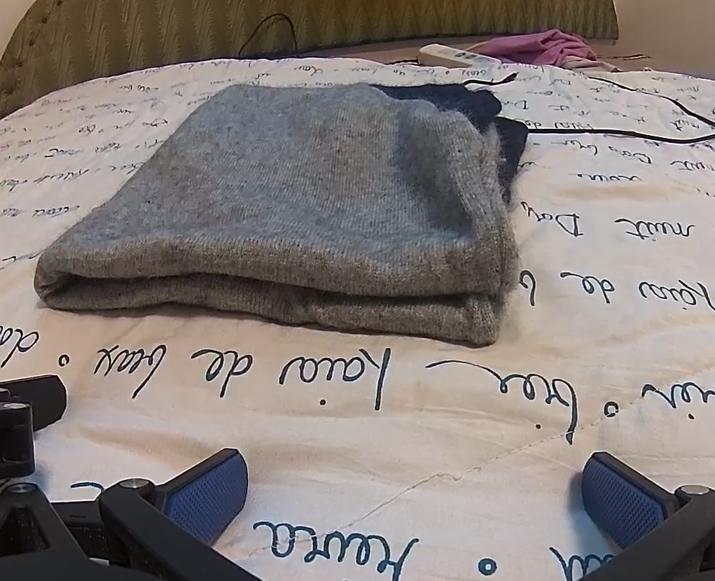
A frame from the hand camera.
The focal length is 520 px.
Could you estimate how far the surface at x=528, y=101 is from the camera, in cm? 48.5 cm.
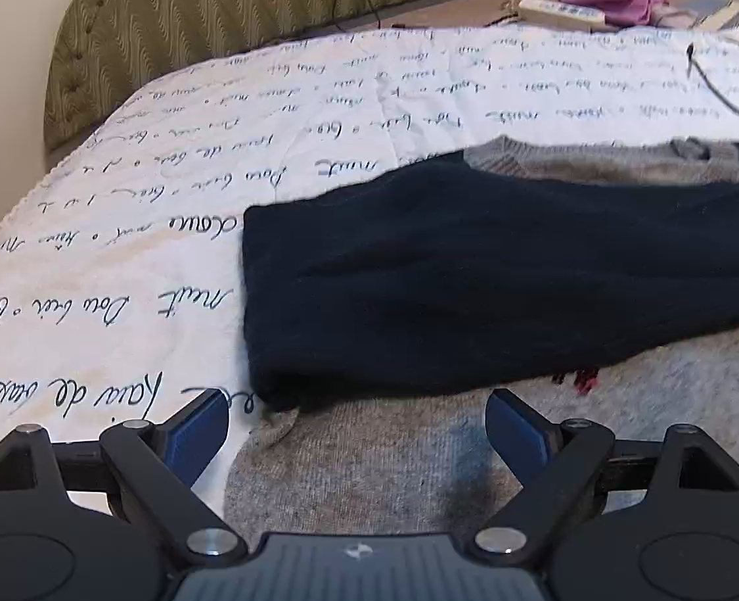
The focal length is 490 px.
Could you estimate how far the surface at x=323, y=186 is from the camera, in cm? 32.0 cm.
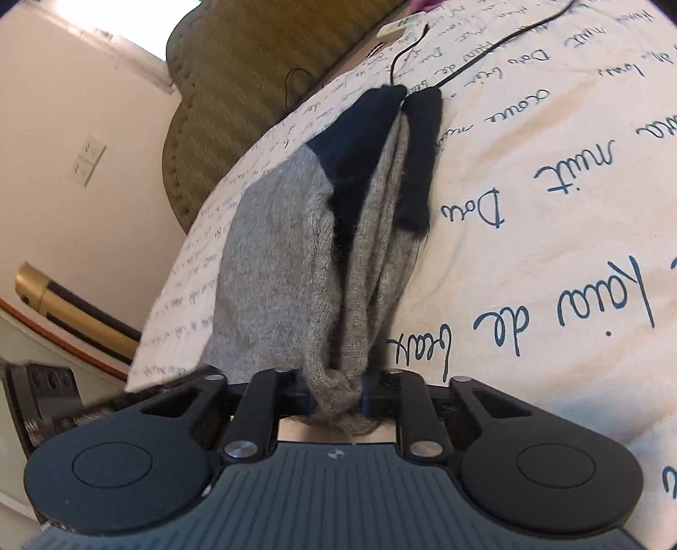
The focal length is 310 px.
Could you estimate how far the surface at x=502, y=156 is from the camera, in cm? 13.9 cm.
